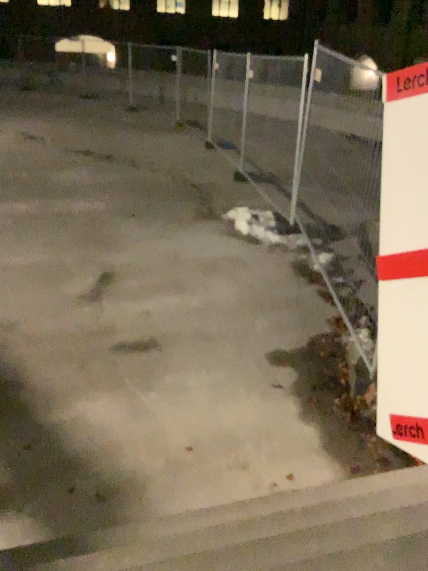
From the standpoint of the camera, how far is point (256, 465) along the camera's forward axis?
349 cm

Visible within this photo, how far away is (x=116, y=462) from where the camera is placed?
348 cm

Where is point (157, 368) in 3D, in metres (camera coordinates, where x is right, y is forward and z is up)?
(-0.40, 4.43, -0.59)

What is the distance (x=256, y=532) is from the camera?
245cm

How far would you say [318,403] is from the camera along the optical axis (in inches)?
162

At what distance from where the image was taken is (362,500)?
262cm

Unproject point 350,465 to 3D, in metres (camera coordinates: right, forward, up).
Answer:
(0.76, 3.51, -1.01)

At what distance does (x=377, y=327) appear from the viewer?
3814mm

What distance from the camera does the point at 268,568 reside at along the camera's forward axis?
2.06 m

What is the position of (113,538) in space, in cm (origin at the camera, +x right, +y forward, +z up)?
(-42, 258, -104)

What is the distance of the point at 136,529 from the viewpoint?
267 cm

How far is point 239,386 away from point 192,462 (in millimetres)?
887

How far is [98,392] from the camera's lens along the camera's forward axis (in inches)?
162
